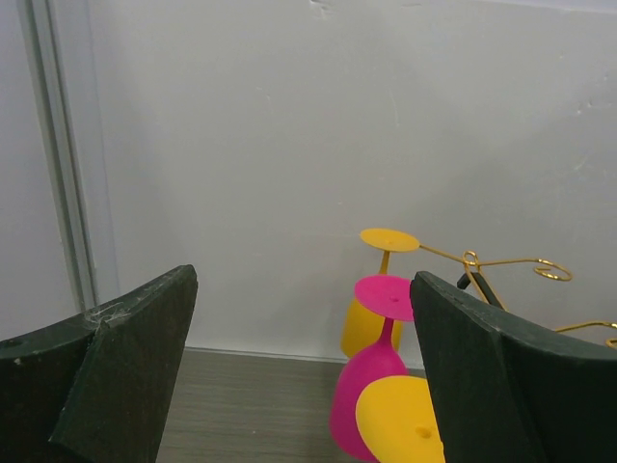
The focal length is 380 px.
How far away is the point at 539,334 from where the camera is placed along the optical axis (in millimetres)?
85

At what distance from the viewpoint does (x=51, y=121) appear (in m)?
0.53

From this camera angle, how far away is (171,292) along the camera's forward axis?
4.83 inches

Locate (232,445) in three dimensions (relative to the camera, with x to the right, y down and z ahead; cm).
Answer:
(-10.3, 28.8, 51.0)

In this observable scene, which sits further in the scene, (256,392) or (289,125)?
(256,392)

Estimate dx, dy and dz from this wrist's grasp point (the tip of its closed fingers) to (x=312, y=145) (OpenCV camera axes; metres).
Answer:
(0.008, -0.147, 0.411)

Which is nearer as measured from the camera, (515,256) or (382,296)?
(382,296)

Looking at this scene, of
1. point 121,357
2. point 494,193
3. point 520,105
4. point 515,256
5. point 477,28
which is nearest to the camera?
point 121,357

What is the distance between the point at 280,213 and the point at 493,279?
0.38 m

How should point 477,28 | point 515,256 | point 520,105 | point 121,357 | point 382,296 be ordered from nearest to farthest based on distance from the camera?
1. point 121,357
2. point 382,296
3. point 477,28
4. point 520,105
5. point 515,256

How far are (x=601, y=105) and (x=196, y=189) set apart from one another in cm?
60.3

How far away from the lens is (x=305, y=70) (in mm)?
522

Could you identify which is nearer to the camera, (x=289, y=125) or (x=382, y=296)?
(x=382, y=296)

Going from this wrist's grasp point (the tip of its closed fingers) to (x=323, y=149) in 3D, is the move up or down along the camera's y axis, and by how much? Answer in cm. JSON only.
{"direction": "up", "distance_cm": 14.2}

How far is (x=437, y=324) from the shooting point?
120 millimetres

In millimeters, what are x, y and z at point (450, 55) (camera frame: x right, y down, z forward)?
(193, -242, 511)

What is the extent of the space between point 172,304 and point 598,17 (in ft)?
2.08

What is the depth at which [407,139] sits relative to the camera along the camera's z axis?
0.56 meters

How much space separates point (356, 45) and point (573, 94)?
31.2cm

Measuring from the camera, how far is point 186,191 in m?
0.59

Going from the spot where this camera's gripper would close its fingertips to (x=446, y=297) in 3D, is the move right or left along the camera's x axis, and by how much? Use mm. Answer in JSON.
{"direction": "right", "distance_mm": 44}

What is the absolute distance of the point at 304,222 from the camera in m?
0.61

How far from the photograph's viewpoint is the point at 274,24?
502 mm

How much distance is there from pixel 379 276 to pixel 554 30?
1.381ft

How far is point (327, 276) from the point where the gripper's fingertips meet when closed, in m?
0.50

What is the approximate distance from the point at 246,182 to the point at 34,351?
52.9cm

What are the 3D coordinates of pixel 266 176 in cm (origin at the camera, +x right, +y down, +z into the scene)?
(-6.5, -8.7, 58.0)
